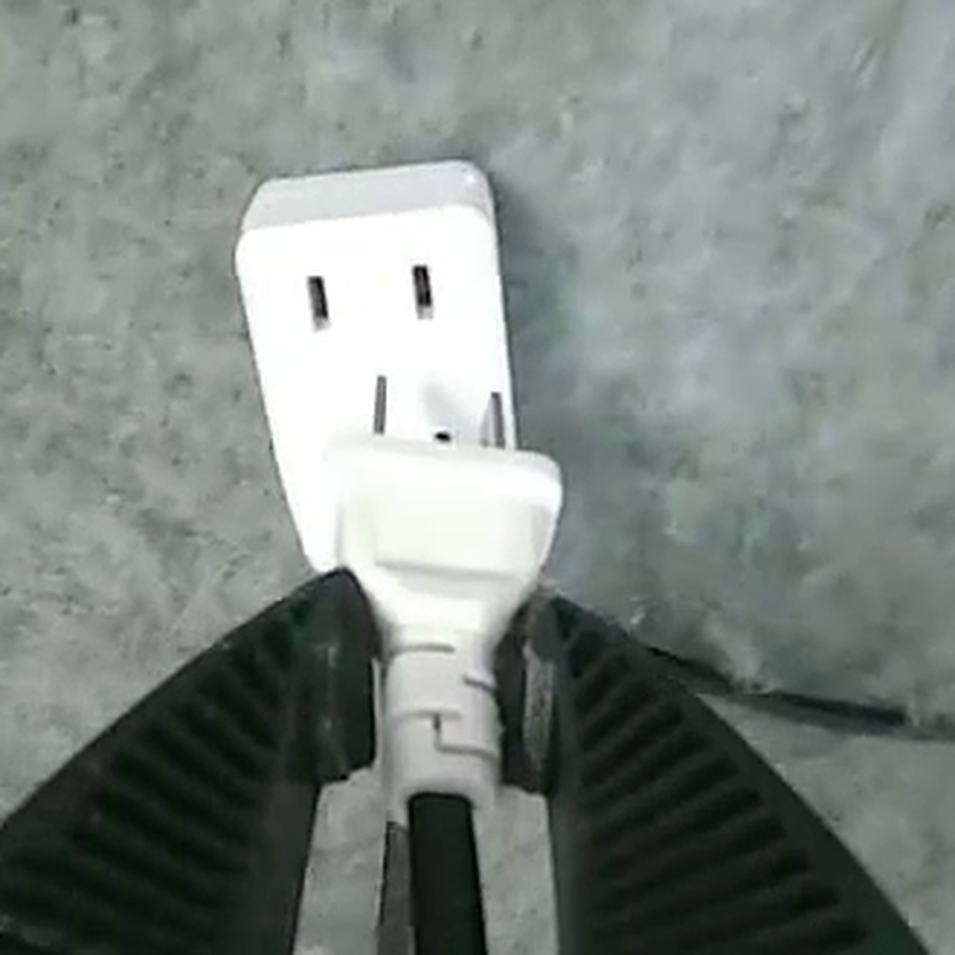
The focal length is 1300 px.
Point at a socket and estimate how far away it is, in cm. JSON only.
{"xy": [370, 285], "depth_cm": 15.1}
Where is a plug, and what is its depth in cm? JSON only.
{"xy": [439, 518], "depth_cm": 13.2}
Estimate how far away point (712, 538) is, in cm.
18.9
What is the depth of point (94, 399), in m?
0.175
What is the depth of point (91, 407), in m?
0.176
